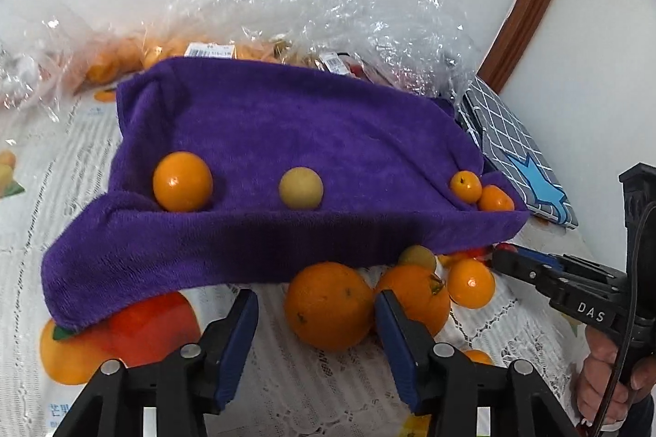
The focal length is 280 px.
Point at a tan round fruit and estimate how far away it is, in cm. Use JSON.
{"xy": [302, 188], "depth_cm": 16.1}
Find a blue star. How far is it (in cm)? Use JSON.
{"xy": [547, 194], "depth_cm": 32.9}
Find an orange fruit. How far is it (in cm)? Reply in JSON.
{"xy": [330, 310], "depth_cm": 11.0}
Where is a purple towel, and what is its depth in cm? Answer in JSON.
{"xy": [386, 152], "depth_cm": 25.8}
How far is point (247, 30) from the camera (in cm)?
28.8
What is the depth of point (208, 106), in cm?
22.6
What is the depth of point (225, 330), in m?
0.088
